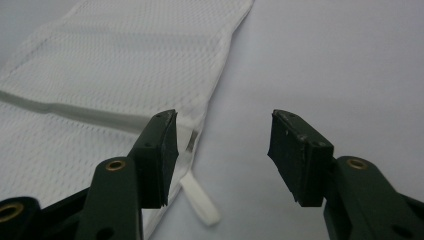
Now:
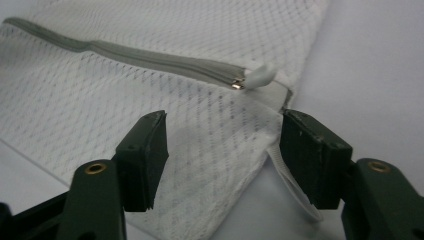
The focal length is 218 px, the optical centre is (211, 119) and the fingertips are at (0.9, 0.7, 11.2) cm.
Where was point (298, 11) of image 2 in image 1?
[208, 58]
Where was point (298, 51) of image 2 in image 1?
[203, 96]
